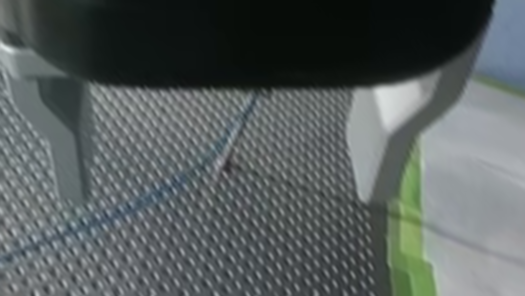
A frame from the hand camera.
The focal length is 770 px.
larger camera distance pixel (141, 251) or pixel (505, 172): Pixel (505, 172).
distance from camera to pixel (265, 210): 33.5 inches.
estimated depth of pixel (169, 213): 31.3 inches.
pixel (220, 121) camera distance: 37.0 inches.
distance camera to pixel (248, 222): 32.4 inches.
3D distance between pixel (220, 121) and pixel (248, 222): 6.5 inches.
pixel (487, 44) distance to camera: 54.4 inches.
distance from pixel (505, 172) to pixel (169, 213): 20.3 inches.
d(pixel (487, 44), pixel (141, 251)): 33.7 inches.
